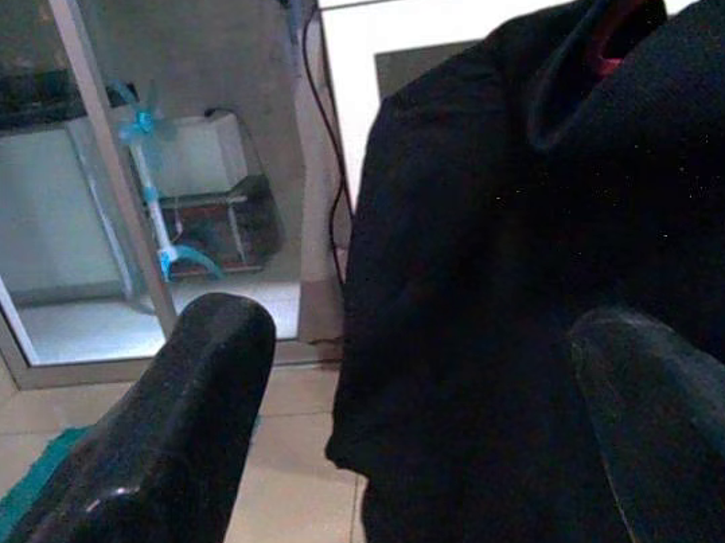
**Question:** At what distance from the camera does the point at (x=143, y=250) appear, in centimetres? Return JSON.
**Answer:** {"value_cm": 120.8}

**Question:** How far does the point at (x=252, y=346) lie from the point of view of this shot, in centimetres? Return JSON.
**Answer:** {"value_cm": 9.1}

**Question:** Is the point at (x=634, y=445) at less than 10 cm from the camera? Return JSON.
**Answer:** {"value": true}

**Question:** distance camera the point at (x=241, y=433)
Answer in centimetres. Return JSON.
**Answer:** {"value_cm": 8.4}

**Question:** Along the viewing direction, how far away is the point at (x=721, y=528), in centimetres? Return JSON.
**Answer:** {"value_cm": 6.2}

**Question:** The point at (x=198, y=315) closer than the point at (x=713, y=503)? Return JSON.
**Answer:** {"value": false}

